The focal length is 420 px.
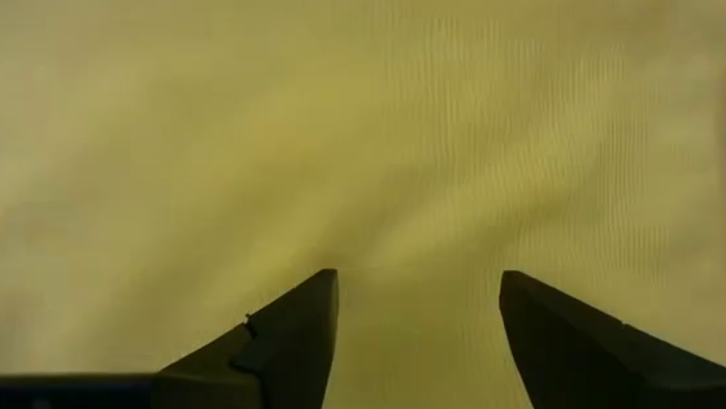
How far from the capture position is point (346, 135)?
0.410 feet

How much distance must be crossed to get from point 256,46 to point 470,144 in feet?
0.227

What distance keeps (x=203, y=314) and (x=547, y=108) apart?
121 mm

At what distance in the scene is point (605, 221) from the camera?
0.132 metres

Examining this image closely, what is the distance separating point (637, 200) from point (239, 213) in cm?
12.4

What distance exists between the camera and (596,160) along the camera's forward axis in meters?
0.133

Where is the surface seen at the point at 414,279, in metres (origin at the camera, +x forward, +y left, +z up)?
(0.123, -0.015, -0.022)

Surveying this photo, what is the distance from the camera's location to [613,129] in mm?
133

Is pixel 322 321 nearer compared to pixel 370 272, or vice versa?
pixel 322 321

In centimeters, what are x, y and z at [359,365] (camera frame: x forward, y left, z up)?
(11.8, 0.1, -4.6)

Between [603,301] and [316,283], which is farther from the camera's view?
[603,301]

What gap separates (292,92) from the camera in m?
0.124

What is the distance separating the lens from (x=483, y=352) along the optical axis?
0.405 feet

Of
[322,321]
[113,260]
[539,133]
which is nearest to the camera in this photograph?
[322,321]

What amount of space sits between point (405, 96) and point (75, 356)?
0.114 metres

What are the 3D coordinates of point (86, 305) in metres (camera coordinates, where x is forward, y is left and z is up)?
(0.110, 0.071, -0.026)

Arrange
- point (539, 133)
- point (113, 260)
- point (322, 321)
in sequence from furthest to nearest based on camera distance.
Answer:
1. point (539, 133)
2. point (113, 260)
3. point (322, 321)

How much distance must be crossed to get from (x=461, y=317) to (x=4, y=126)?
13.1 cm

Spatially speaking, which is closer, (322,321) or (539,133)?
(322,321)

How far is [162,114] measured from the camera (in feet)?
0.383

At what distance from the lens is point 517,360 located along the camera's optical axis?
9.3 cm

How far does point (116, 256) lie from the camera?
112 millimetres
